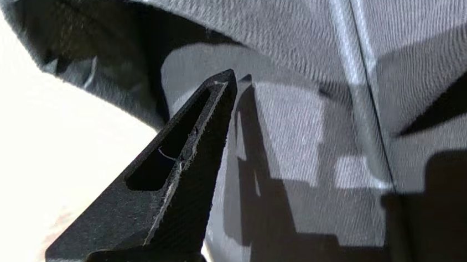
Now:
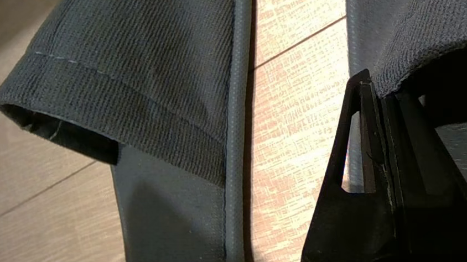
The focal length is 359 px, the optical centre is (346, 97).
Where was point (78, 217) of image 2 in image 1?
out of view
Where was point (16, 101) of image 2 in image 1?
moved
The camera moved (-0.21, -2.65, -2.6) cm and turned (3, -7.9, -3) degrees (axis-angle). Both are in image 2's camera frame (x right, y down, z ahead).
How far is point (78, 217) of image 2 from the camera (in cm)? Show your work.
In image 1: out of view, so can't triangulate
Depth by eye ≈ 22.7 cm
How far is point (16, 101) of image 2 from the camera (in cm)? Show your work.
In image 1: it moved, so can't triangulate
Depth by eye ≈ 14.1 cm
